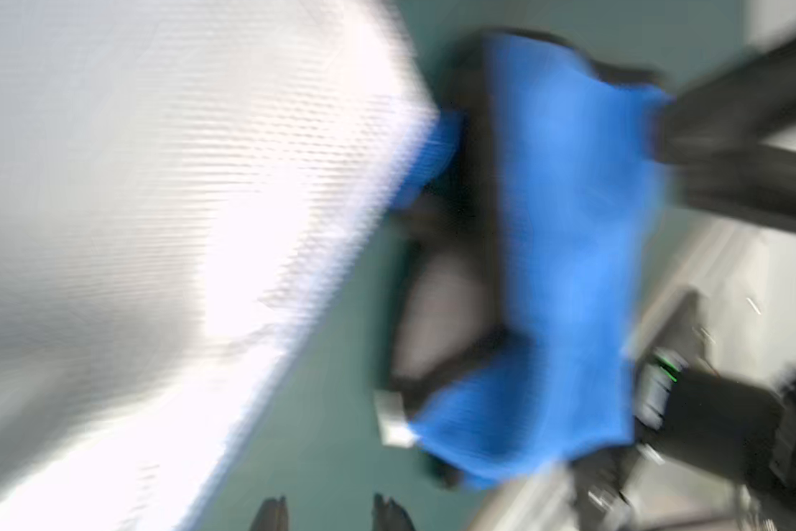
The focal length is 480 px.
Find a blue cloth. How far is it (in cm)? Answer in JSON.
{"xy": [542, 407], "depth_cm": 17.0}
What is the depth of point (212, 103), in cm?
11.6
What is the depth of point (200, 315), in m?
0.12
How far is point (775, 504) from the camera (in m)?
0.27
